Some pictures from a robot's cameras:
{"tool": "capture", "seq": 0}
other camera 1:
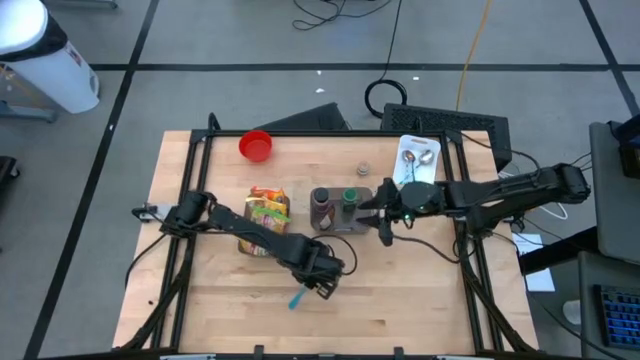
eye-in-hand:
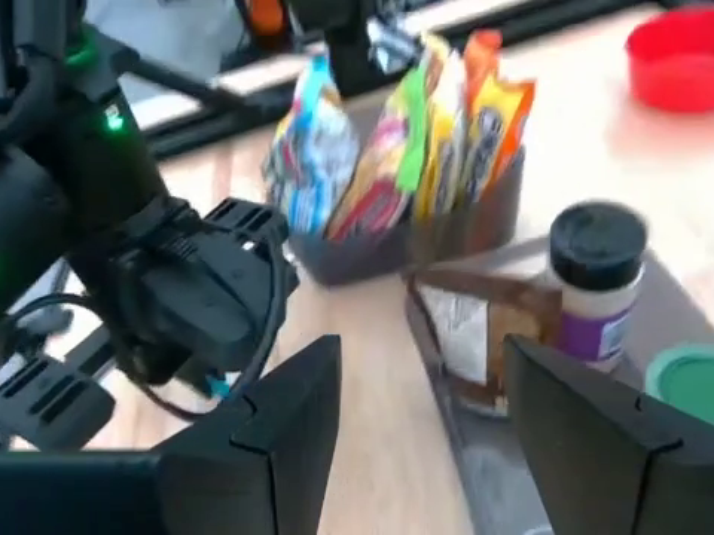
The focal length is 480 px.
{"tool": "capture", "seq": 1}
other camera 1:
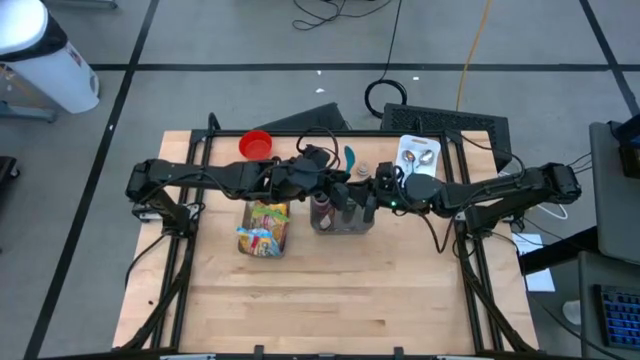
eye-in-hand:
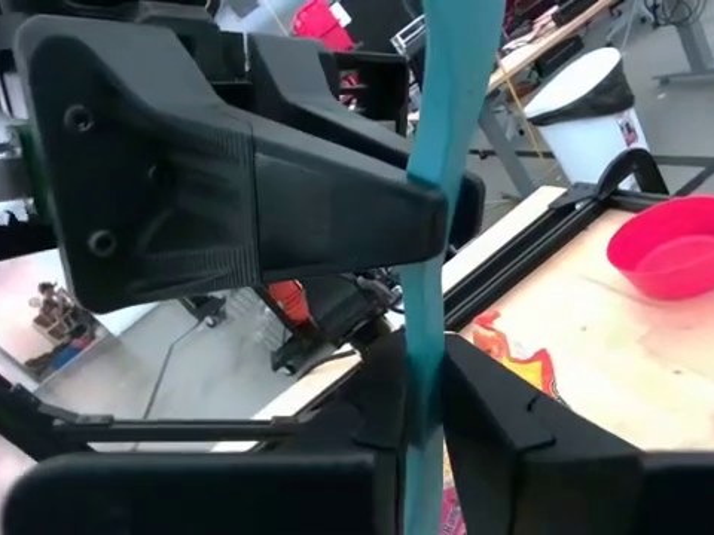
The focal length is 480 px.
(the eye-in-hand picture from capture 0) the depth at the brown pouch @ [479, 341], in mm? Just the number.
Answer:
246
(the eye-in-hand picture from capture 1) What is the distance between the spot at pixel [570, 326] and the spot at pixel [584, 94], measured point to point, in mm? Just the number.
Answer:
1672
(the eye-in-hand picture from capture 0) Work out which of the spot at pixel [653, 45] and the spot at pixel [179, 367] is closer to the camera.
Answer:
spot at pixel [179, 367]
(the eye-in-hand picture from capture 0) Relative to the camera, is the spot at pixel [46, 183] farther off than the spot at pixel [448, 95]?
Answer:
No.
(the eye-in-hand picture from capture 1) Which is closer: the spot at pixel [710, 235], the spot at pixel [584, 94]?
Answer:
spot at pixel [710, 235]
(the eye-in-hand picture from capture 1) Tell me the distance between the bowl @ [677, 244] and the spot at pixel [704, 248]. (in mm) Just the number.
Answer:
29
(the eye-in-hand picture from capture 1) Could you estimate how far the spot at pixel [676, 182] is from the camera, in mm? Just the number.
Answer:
2059
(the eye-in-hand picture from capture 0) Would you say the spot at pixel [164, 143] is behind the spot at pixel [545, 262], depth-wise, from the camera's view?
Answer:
Yes.
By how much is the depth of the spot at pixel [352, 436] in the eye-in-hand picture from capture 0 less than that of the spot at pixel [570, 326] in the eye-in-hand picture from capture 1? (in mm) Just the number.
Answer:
192
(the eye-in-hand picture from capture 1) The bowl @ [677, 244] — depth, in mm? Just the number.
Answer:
500
